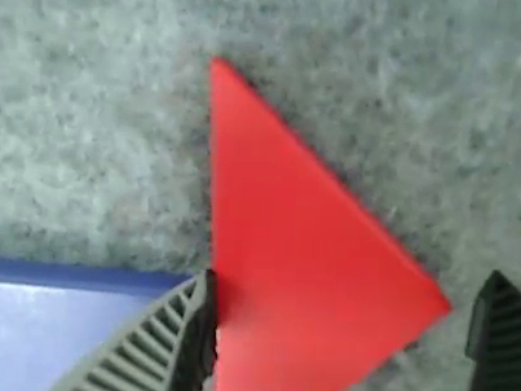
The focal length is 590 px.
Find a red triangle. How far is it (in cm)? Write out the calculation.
Location: (321, 295)
Edge pixels: (214, 268), (417, 264)
Size in the image = √((417 − 214)² + (268 − 264)²) = 203 px
Real size ≈ 4.4 cm
Depth = focal length × real size ÷ size in the image = 590 × 4.4 ÷ 203 = 12.8 cm
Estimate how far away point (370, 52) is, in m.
0.121
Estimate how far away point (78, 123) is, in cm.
12.8
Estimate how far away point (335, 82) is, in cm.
12.4
